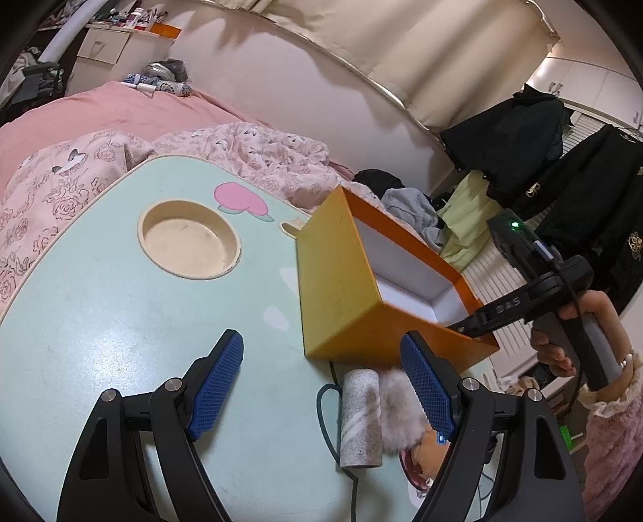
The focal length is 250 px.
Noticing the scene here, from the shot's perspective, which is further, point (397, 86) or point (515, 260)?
point (397, 86)

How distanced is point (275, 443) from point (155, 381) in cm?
6.5

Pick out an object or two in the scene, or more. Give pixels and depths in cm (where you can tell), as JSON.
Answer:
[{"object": "orange box", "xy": [342, 289], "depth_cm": 14.7}, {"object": "grey speckled roll", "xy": [360, 418], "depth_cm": 11.9}, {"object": "pale green table", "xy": [120, 313], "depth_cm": 9.3}, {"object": "green cable", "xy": [319, 408]}]

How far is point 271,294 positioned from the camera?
17.3 cm

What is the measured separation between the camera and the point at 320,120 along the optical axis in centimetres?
117.5

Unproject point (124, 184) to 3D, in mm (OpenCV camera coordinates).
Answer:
(-153, -67, 140)

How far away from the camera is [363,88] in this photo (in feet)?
3.455

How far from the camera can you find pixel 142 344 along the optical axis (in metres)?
0.093

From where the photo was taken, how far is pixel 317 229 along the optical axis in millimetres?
211

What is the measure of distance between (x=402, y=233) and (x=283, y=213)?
13.3 centimetres

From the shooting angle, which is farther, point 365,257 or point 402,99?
point 402,99

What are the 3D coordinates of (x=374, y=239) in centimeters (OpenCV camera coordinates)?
(5.9, -3.3, 26.1)

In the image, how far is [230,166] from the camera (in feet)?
2.016

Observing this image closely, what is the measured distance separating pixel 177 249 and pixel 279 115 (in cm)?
130.4

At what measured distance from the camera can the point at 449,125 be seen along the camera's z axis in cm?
112.6

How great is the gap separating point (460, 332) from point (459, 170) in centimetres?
130.3

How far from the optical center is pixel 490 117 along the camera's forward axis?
3.024 feet

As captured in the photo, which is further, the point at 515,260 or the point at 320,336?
the point at 515,260
